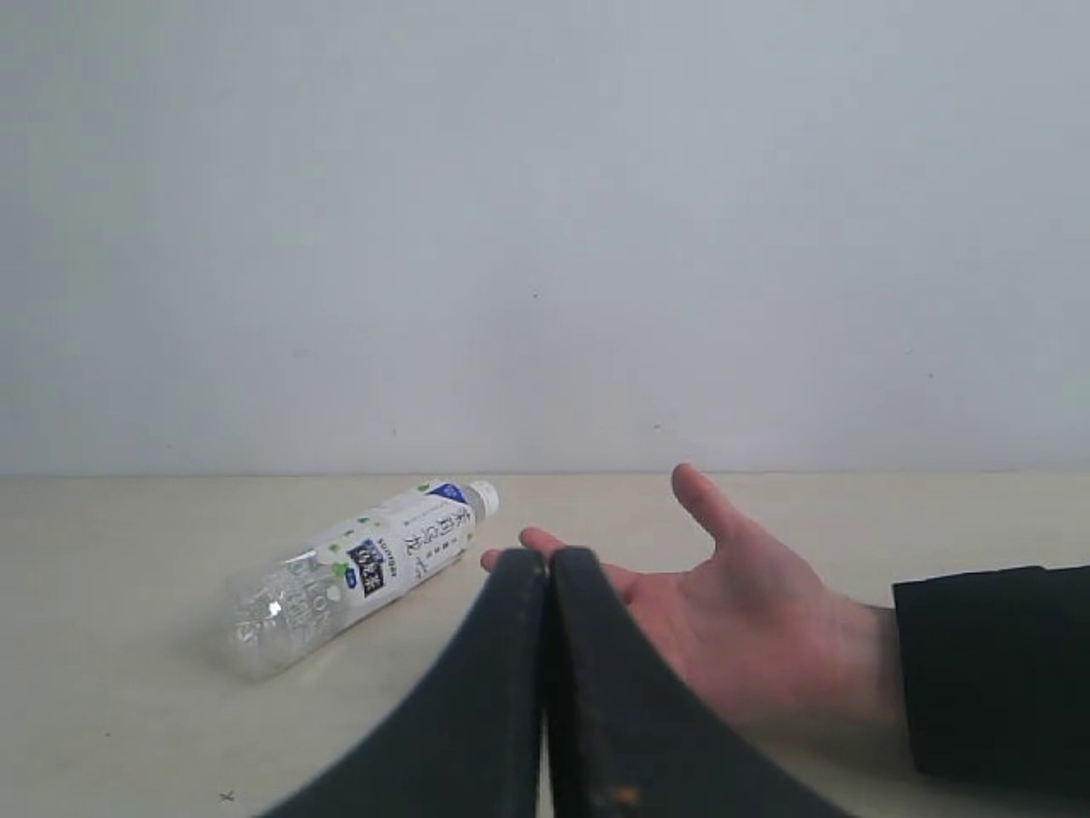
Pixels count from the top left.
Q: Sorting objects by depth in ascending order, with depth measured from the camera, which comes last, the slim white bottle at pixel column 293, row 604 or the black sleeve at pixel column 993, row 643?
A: the slim white bottle
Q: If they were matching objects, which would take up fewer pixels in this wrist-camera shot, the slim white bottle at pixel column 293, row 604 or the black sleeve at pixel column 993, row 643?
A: the slim white bottle
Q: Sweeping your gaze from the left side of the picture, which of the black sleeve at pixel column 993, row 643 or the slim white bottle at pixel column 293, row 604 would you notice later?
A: the black sleeve
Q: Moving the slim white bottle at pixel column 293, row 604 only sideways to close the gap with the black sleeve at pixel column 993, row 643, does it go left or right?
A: right
